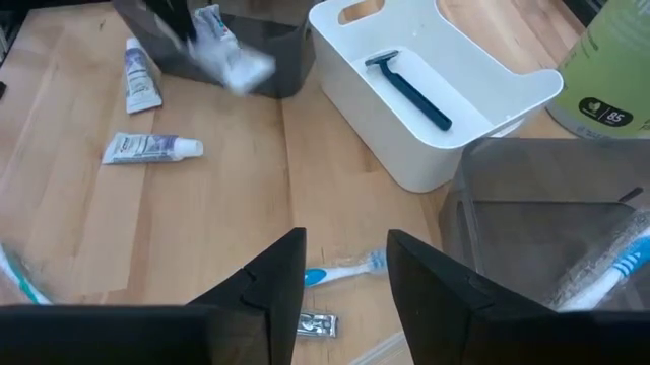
- measured depth of the blue-white toothbrush at (340, 272): 25.9 centimetres.
- viewer distance to the dark razor at (411, 92): 34.6 centimetres.
- more distant of point (246, 268) / point (82, 286): Point (82, 286).
- the blue-white toothbrush at (340, 272) to the dark razor at (411, 92) straight line: 20.3 centimetres.
